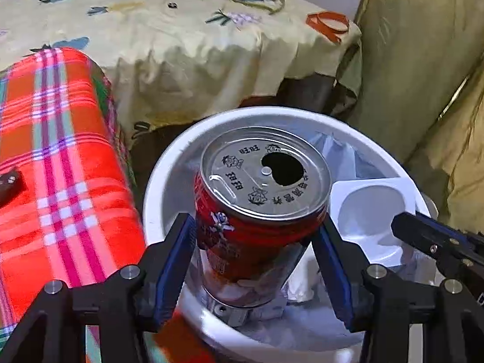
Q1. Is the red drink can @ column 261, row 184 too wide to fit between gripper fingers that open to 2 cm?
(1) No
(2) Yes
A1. 2

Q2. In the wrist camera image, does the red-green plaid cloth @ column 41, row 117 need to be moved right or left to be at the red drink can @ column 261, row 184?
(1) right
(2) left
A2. 1

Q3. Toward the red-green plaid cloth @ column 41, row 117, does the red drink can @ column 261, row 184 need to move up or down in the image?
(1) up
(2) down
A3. 1

